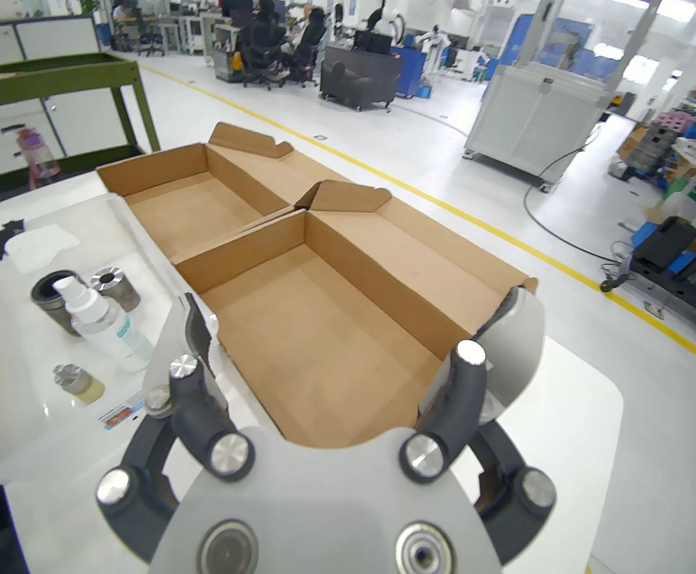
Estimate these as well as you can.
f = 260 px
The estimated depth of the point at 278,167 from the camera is 25.1 inches.
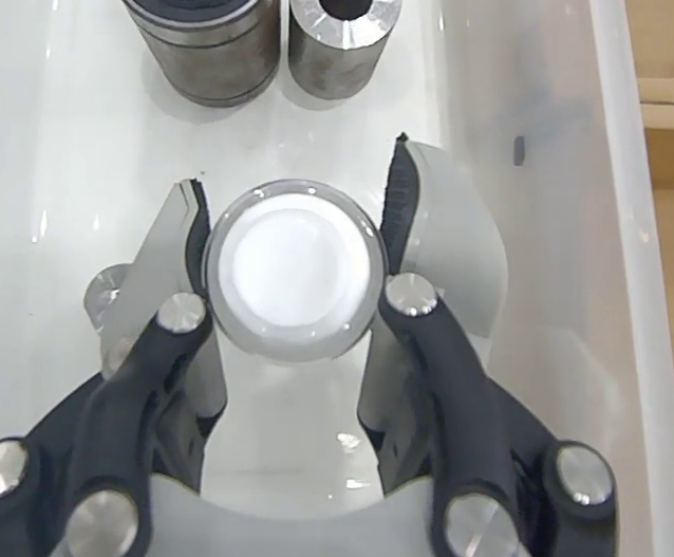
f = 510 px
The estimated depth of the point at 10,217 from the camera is 7.6 inches.
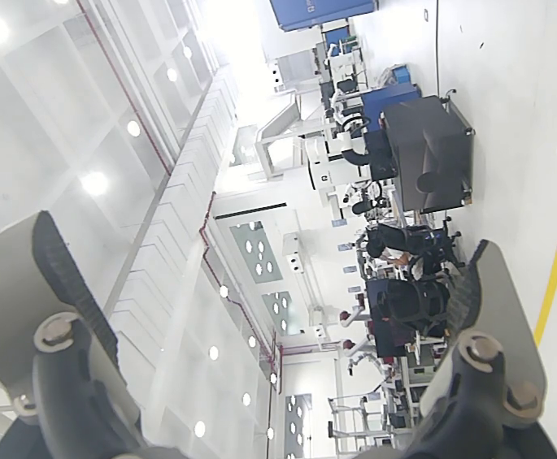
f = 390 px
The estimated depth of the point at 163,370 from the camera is 196.1 inches.
